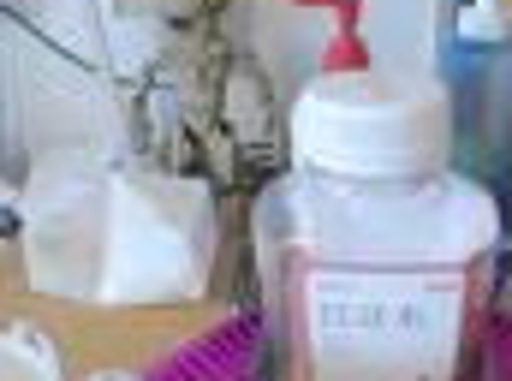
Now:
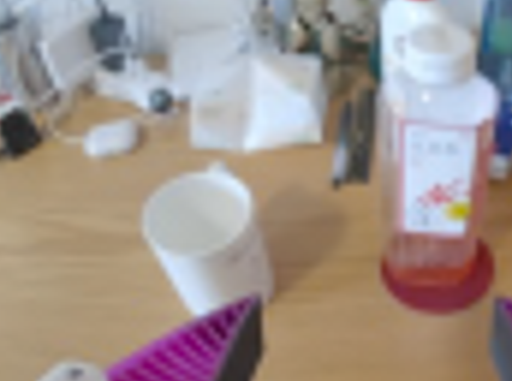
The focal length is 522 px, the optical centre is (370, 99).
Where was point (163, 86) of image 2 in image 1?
[11, 204]
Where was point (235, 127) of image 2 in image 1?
[85, 269]
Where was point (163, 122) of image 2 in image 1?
[7, 250]
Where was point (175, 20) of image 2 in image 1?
[44, 126]
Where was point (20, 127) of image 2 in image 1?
out of view
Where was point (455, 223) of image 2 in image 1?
out of view
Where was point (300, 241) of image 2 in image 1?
out of view
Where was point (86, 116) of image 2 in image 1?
out of view
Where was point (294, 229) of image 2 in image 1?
out of view
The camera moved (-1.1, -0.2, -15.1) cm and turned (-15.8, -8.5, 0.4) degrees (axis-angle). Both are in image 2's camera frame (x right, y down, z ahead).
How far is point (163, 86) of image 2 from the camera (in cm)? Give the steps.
Match in image 1: (11, 204)
Lens distortion: too large to triangulate
Estimated depth ≈ 55.4 cm
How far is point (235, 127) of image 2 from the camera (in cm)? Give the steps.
Match in image 1: (85, 269)
Lens distortion: too large to triangulate
Estimated depth ≈ 48.8 cm
